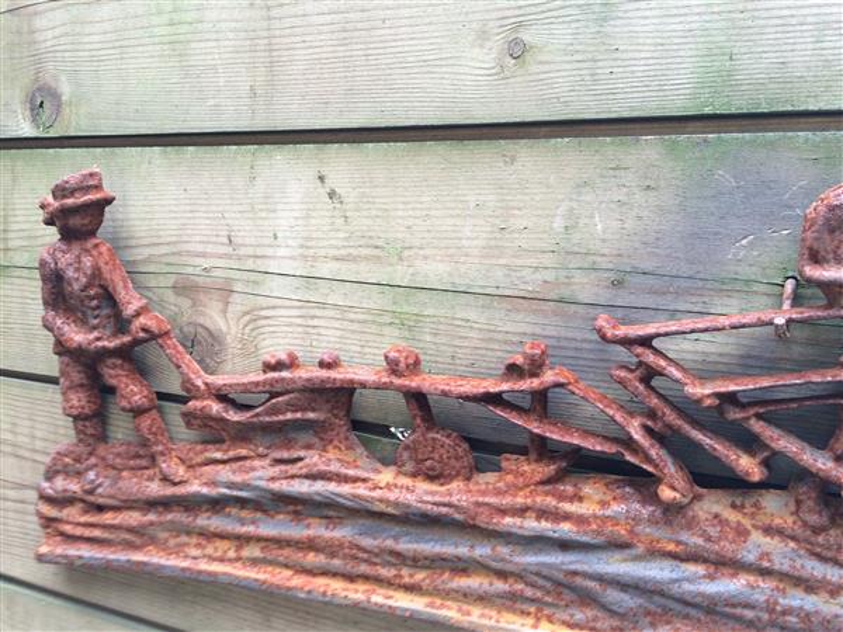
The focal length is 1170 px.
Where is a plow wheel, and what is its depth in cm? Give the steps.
Pixel: (434, 455)
Edges: (398, 451), (472, 461)
Size in the image = sqrt((472 - 398)^2 + (461 - 451)^2) = 75 px
Physical size: about 3.8 cm
Depth = focal length * physical size / size in the image = 1170 * 3.8 / 75 = 59.3 cm
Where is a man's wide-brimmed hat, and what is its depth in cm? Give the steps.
Pixel: (75, 194)
Edges: (41, 208), (101, 183)
Size in the image = sqrt((101 - 41)^2 + (208 - 183)^2) = 65 px
Physical size: about 3.5 cm
Depth = focal length * physical size / size in the image = 1170 * 3.5 / 65 = 63.0 cm
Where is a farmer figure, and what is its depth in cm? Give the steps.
Pixel: (97, 323)
Edges: (63, 180), (170, 481)
Size in the image = sqrt((170 - 63)^2 + (481 - 180)^2) = 319 px
Physical size: about 17.7 cm
Depth = focal length * physical size / size in the image = 1170 * 17.7 / 319 = 64.9 cm
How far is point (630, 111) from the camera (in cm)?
57.3
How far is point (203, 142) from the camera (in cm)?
66.9
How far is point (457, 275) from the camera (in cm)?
61.2
